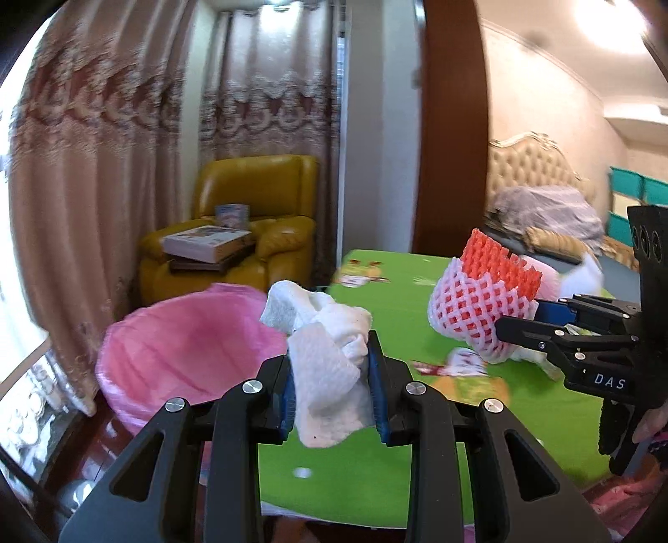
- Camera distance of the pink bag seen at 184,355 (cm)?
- about 35.2 cm
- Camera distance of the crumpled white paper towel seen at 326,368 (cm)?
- about 9.5 cm
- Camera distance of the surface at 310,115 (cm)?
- about 158.9 cm
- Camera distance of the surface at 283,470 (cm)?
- about 16.2 cm
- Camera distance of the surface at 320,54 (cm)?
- about 136.0 cm
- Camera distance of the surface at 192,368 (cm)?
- about 35.4 cm
